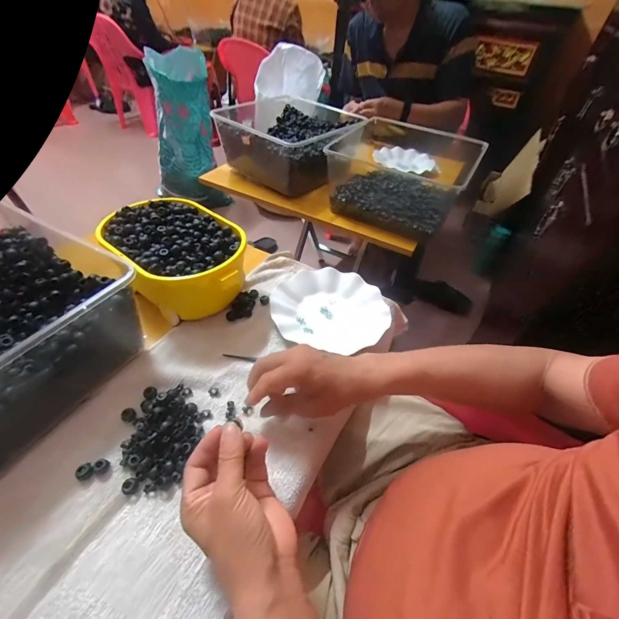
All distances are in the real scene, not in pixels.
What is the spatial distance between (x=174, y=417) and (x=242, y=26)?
1.99 m

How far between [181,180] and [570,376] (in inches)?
65.51

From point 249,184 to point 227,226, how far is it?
363 mm

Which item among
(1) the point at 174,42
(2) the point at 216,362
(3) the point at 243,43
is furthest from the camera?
(1) the point at 174,42

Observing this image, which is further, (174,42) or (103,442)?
(174,42)

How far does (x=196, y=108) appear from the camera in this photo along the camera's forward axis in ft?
4.37

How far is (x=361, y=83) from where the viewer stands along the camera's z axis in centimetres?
126.1

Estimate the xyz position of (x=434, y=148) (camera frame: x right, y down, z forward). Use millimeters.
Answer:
(393, -508, 1014)

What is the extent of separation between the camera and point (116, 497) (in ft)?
1.10

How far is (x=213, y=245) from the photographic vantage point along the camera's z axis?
0.47 metres

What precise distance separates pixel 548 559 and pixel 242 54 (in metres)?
2.10

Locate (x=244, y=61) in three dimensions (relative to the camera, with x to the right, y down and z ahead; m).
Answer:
(-0.339, -1.287, 1.669)

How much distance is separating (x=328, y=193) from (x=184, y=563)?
2.393 feet

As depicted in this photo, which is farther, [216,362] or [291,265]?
[291,265]

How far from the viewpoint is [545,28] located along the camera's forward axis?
1209mm

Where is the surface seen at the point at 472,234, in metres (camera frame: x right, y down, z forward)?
(0.531, -0.243, 1.046)

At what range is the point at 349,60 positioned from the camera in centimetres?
122.4

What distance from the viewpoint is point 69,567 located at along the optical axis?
0.957 ft

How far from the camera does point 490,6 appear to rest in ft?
3.66

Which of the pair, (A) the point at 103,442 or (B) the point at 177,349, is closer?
(A) the point at 103,442

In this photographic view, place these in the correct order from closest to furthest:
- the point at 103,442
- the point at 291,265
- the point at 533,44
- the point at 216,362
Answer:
the point at 103,442 < the point at 216,362 < the point at 291,265 < the point at 533,44

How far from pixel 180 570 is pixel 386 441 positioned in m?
0.27

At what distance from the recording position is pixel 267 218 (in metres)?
1.49
